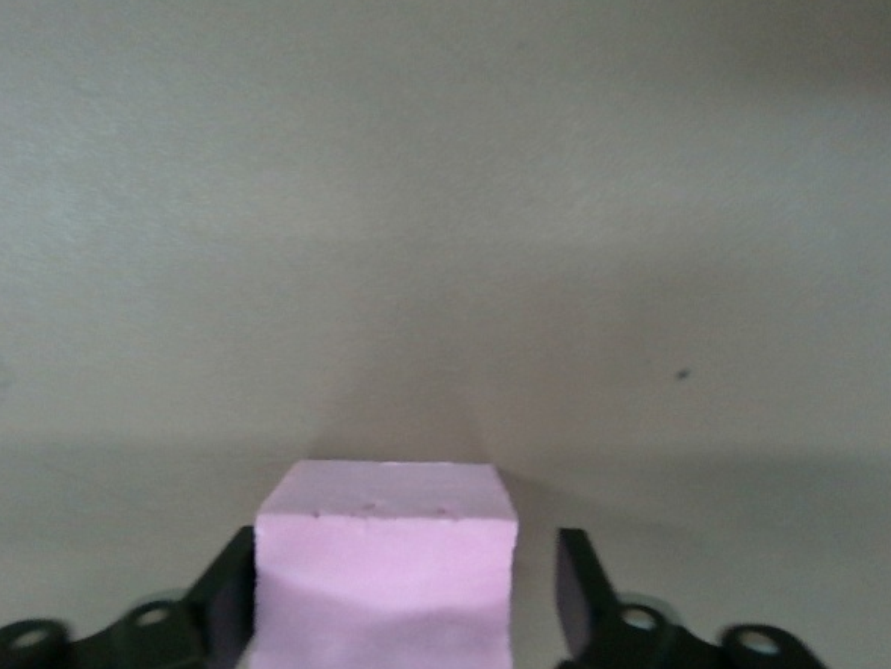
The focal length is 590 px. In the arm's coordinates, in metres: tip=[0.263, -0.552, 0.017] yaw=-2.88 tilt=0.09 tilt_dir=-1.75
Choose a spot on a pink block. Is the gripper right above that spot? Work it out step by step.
Pink block: pixel (386, 557)
Spot straight below the gripper: (412, 574)
Error right in the image ≈ -0.005 m
Error up in the image ≈ 0.016 m
Image right, in the arm's axes = (cos(yaw), sin(yaw)) = (cos(-2.88), sin(-2.88)) = (-0.966, -0.259)
Image up, in the arm's axes = (-sin(yaw), cos(yaw)) = (0.259, -0.966)
Move = error right × image right + error up × image up = -0.005 × (-0.966, -0.259) + 0.016 × (0.259, -0.966) = (0.009, -0.014) m
Target = tip + move = (0.263, -0.552) + (0.009, -0.014) = (0.272, -0.566) m
Distance to move = √(0.009² + (-0.014)²) = 0.017 m
Lined up (within 0.02 m)? 0.017 < 0.02, so yes
